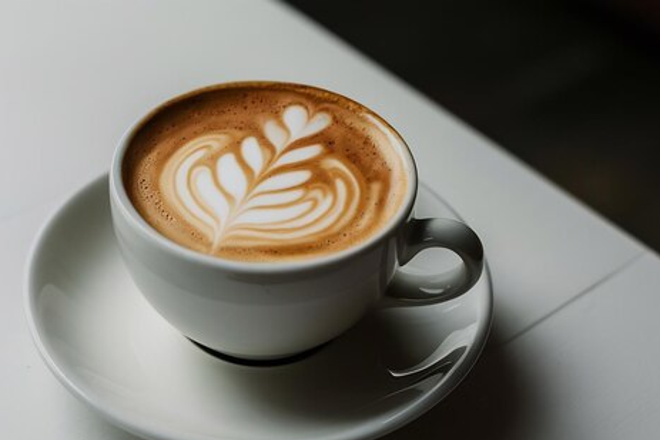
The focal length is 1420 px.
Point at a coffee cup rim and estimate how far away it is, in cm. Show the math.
Position in the image: (255, 265)
Opposite edges: (110, 182), (409, 208)
Size in pixels = √((409 − 110)² + (208 − 182)²) = 300 px
Physical size ≈ 9.6 cm
Distance from the camera = focal length × physical size / size in pixels = 1420 × 9.6 / 300 = 45.4 cm
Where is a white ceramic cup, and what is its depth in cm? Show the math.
Position in the image: (284, 288)
Opposite edges: (133, 276), (478, 276)
Size in pixels = 478 − 133 = 345 px
Physical size ≈ 11.0 cm
Distance from the camera = focal length × physical size / size in pixels = 1420 × 11.0 / 345 = 45.3 cm
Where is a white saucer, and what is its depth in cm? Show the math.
Position in the image: (223, 390)
Opposite edges: (30, 322), (454, 386)
Size in pixels = √((454 − 30)² + (386 − 322)²) = 429 px
Physical size ≈ 14.4 cm
Distance from the camera = focal length × physical size / size in pixels = 1420 × 14.4 / 429 = 47.7 cm
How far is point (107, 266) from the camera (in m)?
0.521
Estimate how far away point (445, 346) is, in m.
0.487
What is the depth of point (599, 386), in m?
0.499
